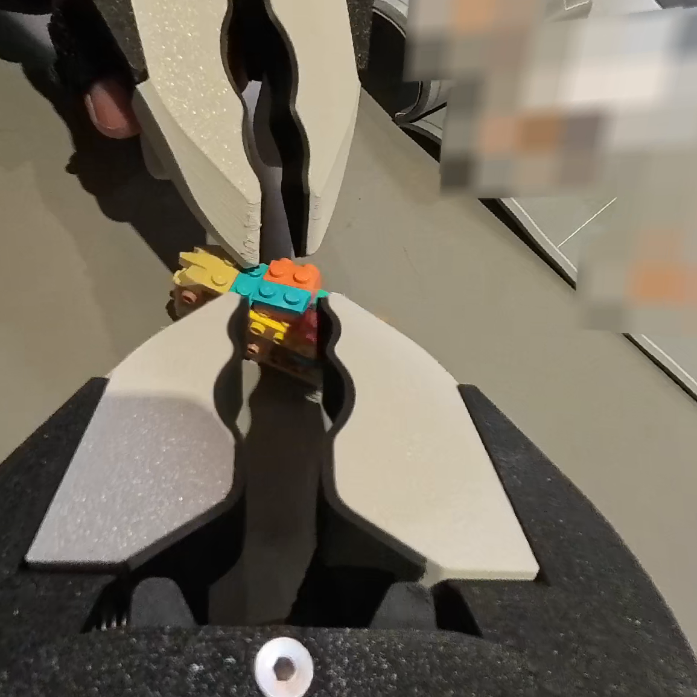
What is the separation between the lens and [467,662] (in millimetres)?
54

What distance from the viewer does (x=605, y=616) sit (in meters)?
0.07

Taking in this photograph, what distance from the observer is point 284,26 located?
5.23 inches

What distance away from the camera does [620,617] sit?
0.07 meters

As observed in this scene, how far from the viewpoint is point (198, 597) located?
140mm

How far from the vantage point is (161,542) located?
64mm

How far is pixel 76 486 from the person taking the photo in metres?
0.07

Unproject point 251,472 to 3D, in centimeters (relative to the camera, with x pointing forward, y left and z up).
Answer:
(16.2, 3.4, -4.1)

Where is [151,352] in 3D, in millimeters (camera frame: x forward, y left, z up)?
(97, 42, -1)

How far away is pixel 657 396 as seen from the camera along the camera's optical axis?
0.23 metres

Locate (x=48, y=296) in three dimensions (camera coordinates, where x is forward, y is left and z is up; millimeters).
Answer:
(164, 111, 19)

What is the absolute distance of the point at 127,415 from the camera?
0.08 m
